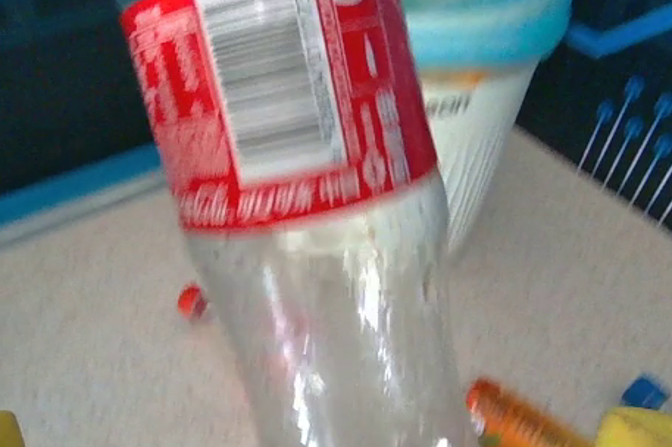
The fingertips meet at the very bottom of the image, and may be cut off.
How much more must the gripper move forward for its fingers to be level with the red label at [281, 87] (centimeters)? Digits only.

3.7

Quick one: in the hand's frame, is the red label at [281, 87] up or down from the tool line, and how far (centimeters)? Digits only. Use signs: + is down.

-4.8

